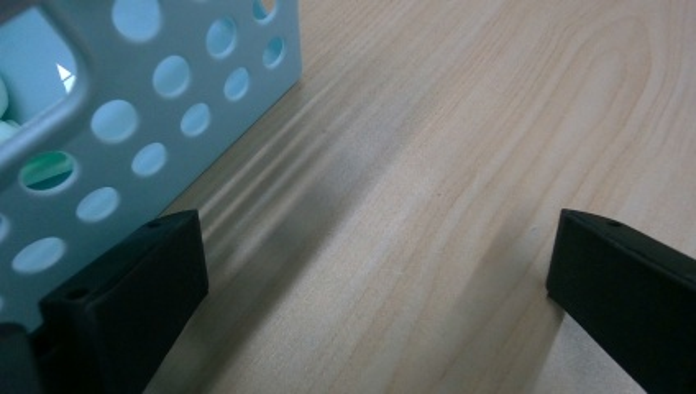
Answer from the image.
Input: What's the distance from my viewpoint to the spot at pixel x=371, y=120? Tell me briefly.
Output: Roughly 4.7 inches from the viewpoint.
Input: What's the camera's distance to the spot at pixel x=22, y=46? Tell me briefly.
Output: Around 5.1 inches.
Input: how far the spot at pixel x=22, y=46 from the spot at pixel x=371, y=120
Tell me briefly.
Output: Roughly 5.2 inches in a straight line.
